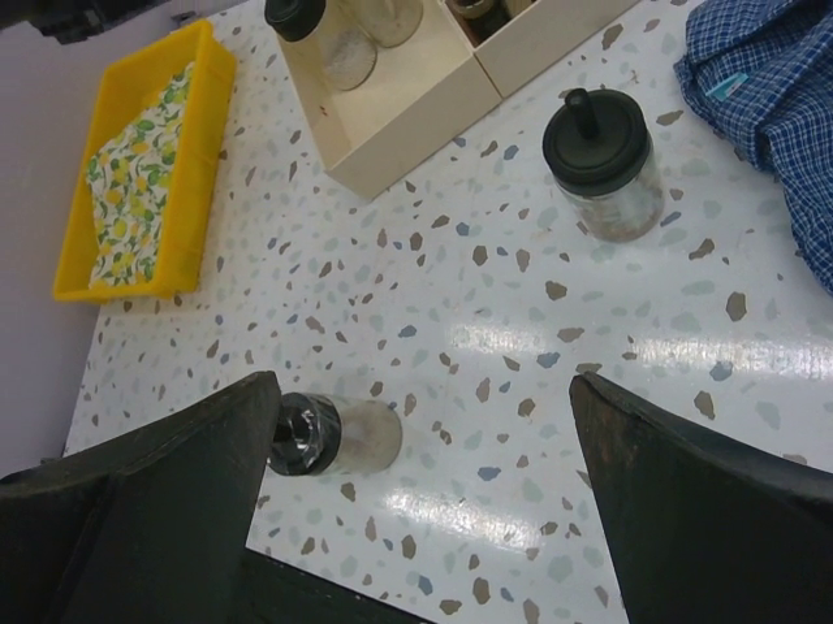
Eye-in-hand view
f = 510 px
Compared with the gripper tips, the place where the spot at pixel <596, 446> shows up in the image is lower.
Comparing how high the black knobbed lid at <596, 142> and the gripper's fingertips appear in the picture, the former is higher.
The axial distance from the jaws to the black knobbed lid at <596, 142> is 19.9 cm.
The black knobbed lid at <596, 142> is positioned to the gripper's right.
